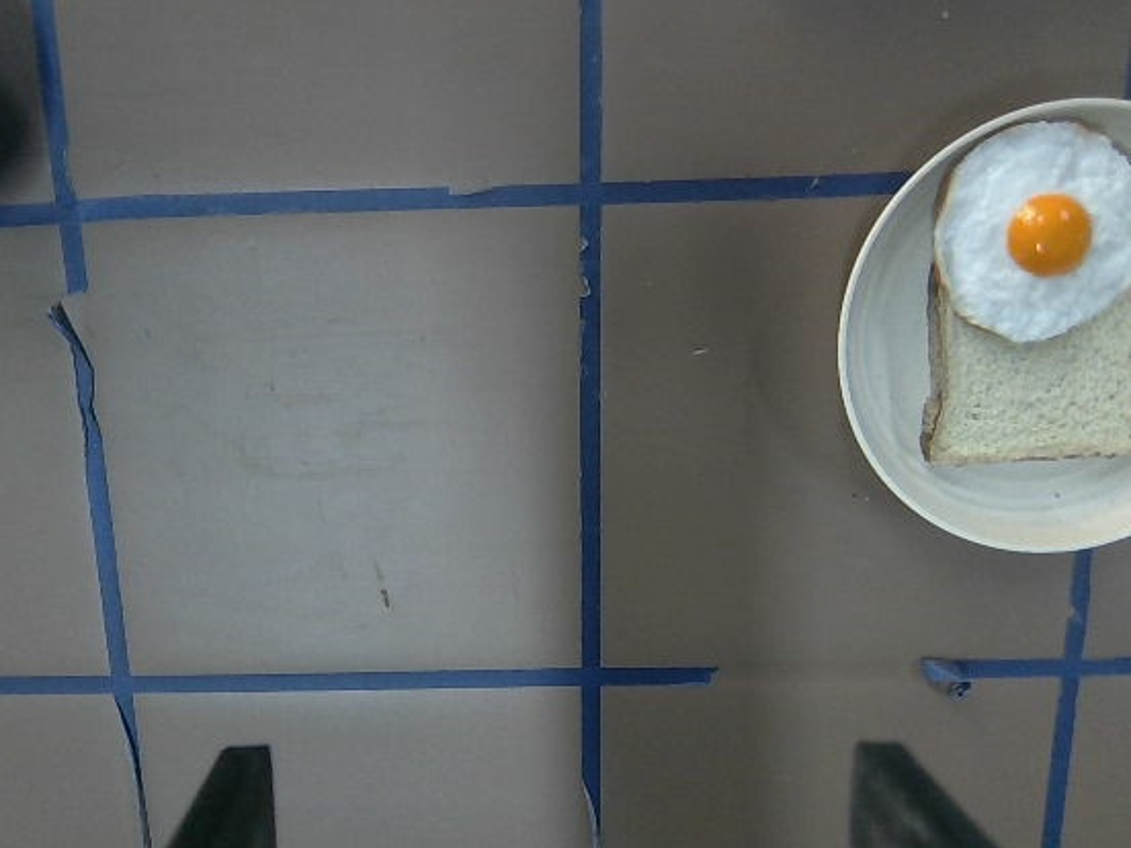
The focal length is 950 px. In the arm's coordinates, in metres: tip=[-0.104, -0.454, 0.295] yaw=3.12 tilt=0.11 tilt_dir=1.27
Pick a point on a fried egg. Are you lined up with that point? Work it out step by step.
Fried egg: pixel (1033, 224)
Going straight down, the gripper lands at: (525, 416)
Gap right in the picture ≈ 0.215 m
Gap up in the picture ≈ 0.090 m
Picture right, in the arm's axes = (cos(yaw), sin(yaw)) = (cos(3.12), sin(3.12)) = (-1.000, 0.022)
Picture up, in the arm's axes = (-sin(yaw), cos(yaw)) = (-0.022, -1.000)
Move = gap right · picture right + gap up · picture up = 0.215 · (-1.000, 0.022) + 0.090 · (-0.022, -1.000) = (-0.217, -0.085) m
Goal = tip + move = (-0.104, -0.454) + (-0.217, -0.085) = (-0.321, -0.539) m
Distance to move = √((-0.217)² + (-0.085)²) = 0.233 m
Lined up (within 0.02 m)? 0.233 ≥ 0.02, so no
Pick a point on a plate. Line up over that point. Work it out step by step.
Plate: pixel (1033, 506)
Going straight down, the gripper lands at: (525, 416)
Gap right in the picture ≈ 0.244 m
Gap up in the picture ≈ -0.044 m
Picture right, in the arm's axes = (cos(yaw), sin(yaw)) = (cos(3.12), sin(3.12)) = (-1.000, 0.022)
Picture up, in the arm's axes = (-sin(yaw), cos(yaw)) = (-0.022, -1.000)
Move = gap right · picture right + gap up · picture up = 0.244 · (-1.000, 0.022) + (-0.044) · (-0.022, -1.000) = (-0.243, 0.049) m
Goal = tip + move = (-0.104, -0.454) + (-0.243, 0.049) = (-0.347, -0.405) m
Distance to move = √((-0.243)² + 0.049²) = 0.248 m
Lined up before moving (within 0.02 m)? 0.248 ≥ 0.02, so no
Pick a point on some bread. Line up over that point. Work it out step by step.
Bread: pixel (1011, 402)
Going straight down, the gripper lands at: (525, 416)
Gap right in the picture ≈ 0.222 m
Gap up in the picture ≈ 0.010 m
Picture right, in the arm's axes = (cos(yaw), sin(yaw)) = (cos(3.12), sin(3.12)) = (-1.000, 0.022)
Picture up, in the arm's axes = (-sin(yaw), cos(yaw)) = (-0.022, -1.000)
Move = gap right · picture right + gap up · picture up = 0.222 · (-1.000, 0.022) + 0.010 · (-0.022, -1.000) = (-0.222, -0.005) m
Goal = tip + move = (-0.104, -0.454) + (-0.222, -0.005) = (-0.326, -0.459) m
Distance to move = √((-0.222)² + (-0.005)²) = 0.222 m
Lined up before moving (within 0.02 m)? 0.222 ≥ 0.02, so no
